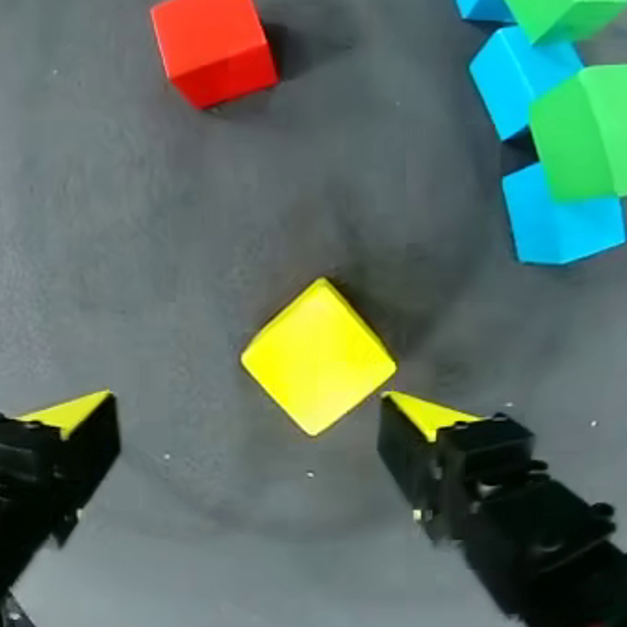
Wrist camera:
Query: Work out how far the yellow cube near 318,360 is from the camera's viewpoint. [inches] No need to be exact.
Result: About 4 in.
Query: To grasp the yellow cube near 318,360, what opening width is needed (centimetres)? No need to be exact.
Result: About 3 cm.
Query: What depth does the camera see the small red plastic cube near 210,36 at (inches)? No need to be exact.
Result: About 4 in.
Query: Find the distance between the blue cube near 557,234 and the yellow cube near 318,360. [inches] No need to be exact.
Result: About 3 in.
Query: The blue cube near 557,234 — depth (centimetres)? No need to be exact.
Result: About 9 cm.
